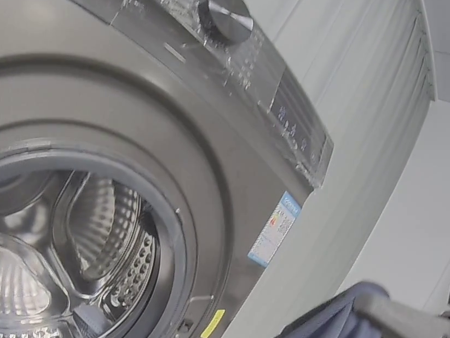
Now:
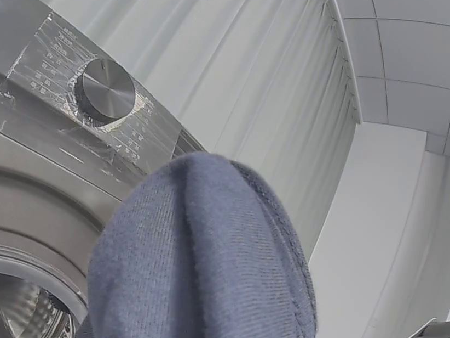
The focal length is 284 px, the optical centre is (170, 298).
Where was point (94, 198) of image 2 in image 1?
[207, 116]
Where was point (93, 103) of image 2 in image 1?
[217, 24]
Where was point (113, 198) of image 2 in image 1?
[224, 119]
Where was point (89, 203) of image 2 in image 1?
[201, 121]
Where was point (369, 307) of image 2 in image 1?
[423, 294]
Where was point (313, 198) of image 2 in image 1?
[380, 171]
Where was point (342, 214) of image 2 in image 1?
[408, 192]
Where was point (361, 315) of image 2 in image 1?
[414, 300]
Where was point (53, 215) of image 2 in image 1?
[164, 129]
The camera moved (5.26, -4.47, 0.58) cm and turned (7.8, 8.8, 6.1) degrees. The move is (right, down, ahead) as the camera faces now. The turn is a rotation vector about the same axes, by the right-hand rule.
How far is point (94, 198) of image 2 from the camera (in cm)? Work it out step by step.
In image 1: (207, 116)
Lens distortion: too large to triangulate
Depth ≈ 27.3 cm
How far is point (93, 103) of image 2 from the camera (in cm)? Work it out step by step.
In image 1: (217, 24)
Lens distortion: too large to triangulate
Depth ≈ 21.3 cm
